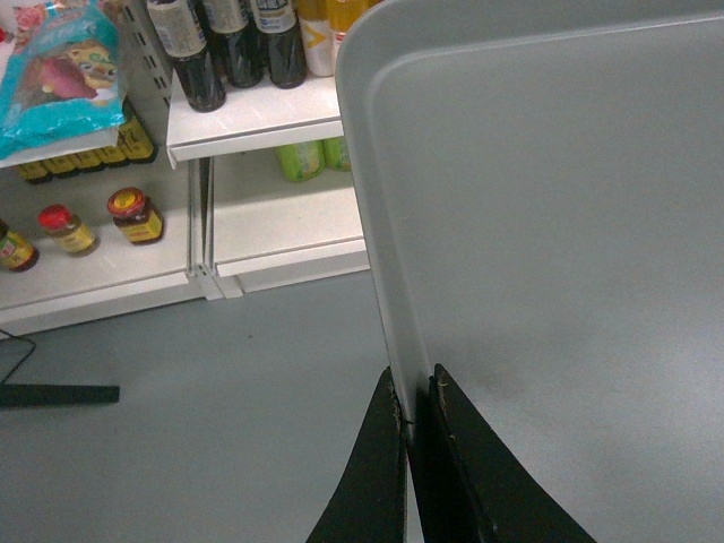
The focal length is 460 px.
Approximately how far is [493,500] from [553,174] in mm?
95

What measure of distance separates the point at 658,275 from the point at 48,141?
2.661ft

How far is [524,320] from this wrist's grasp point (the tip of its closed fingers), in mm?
32

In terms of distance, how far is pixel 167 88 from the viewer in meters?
1.010

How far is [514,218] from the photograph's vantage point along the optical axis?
0.123 meters

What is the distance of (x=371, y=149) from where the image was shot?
13.2cm

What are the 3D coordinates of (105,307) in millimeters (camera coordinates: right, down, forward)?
(-579, 63, 999)

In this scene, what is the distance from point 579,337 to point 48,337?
1260 mm

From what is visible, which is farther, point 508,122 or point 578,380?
point 508,122

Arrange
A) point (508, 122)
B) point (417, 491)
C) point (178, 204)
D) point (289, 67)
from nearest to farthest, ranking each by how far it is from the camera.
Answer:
point (417, 491) → point (508, 122) → point (289, 67) → point (178, 204)

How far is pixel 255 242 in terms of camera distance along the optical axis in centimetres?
96.3

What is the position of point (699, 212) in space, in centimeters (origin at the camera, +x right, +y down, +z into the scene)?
(8.8, -1.8, 12.2)

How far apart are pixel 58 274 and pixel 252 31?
63.8cm

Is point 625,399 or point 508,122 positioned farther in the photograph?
point 508,122

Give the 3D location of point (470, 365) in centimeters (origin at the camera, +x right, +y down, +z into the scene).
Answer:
(2.3, 2.0, 10.5)

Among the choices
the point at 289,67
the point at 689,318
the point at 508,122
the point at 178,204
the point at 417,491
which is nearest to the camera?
the point at 417,491

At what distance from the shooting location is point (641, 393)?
100 mm

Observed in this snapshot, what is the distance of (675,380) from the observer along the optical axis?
3.99 inches

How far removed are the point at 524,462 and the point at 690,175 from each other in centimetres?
9.4

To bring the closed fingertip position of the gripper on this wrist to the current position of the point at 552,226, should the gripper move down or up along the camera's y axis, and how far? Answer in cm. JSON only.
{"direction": "up", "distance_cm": 3.6}

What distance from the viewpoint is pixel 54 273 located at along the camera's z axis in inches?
37.48

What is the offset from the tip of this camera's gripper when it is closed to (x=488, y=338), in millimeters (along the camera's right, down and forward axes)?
(19, -8, 8)

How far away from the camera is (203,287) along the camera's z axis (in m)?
1.017

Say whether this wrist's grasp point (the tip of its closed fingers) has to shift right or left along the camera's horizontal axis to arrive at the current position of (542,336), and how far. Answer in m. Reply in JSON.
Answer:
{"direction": "right", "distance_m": 0.032}

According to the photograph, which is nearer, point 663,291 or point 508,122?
point 663,291

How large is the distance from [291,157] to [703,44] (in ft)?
2.915

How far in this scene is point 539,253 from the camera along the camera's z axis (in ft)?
0.385
